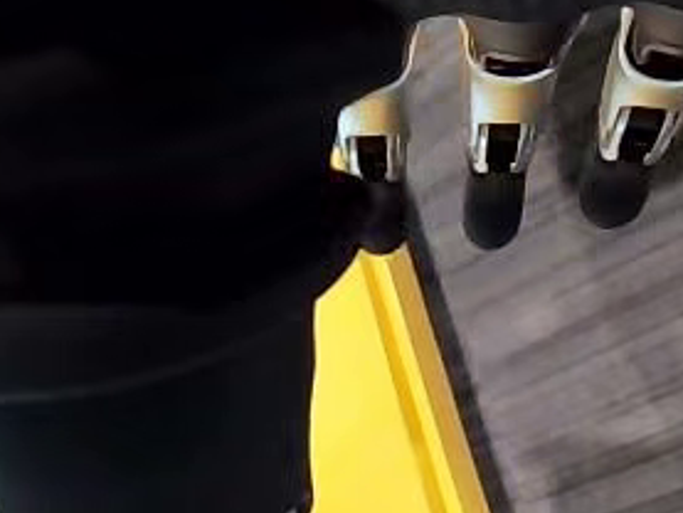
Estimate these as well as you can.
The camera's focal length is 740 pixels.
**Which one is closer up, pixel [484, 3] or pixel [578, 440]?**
Pixel [484, 3]

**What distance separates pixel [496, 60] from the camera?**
Approximately 16.4 cm

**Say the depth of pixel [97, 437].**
Approximately 5.2 cm

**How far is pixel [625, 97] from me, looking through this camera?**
Approximately 15.9 cm

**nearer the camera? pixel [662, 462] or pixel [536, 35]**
Pixel [536, 35]

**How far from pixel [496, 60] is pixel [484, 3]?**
Approximately 8.8 cm

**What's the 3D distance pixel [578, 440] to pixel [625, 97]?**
Approximately 50.4 cm

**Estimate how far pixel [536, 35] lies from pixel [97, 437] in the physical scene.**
Approximately 12.6 cm

